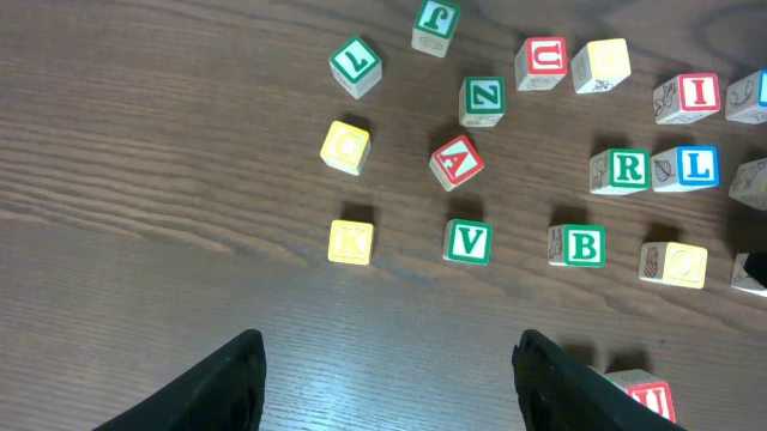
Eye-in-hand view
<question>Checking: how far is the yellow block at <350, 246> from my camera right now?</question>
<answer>28.4 centimetres</answer>
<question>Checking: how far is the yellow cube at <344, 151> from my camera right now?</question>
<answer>29.2 centimetres</answer>
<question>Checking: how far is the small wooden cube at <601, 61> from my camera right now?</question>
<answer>29.5 centimetres</answer>
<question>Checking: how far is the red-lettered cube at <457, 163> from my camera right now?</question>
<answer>28.9 centimetres</answer>
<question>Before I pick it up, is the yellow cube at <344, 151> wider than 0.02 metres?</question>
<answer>Yes</answer>
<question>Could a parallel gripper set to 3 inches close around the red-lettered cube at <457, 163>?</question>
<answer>Yes</answer>
